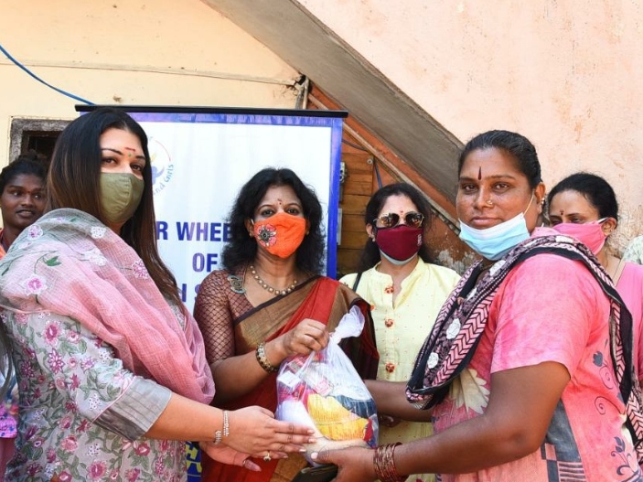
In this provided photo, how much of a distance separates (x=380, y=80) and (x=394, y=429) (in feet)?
6.27

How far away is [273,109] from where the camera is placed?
13.5ft

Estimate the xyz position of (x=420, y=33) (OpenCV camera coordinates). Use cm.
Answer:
(53, -112, 387)

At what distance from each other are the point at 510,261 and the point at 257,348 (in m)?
1.13

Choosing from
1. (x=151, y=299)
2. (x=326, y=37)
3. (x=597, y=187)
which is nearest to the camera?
(x=151, y=299)

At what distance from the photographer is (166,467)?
85.3 inches

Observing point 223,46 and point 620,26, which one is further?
point 223,46

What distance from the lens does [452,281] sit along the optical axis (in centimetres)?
353

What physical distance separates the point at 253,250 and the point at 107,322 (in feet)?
3.97

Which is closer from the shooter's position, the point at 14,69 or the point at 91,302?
the point at 91,302

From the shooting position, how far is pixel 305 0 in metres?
3.85

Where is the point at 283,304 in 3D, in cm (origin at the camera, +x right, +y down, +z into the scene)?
(-16, 26, 291)

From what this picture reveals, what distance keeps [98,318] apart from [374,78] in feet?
8.22

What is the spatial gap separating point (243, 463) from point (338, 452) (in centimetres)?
44

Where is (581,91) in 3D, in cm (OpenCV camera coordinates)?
(138, -80, 385)

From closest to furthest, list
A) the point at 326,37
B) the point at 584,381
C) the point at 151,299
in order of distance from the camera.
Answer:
the point at 584,381, the point at 151,299, the point at 326,37

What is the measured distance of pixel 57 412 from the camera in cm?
199

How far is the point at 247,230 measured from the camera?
10.4ft

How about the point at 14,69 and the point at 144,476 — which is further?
the point at 14,69

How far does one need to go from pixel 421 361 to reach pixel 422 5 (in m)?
2.46

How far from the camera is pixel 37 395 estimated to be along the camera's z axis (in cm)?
203

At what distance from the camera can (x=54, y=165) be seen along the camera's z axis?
2216 mm

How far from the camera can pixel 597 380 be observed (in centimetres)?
180
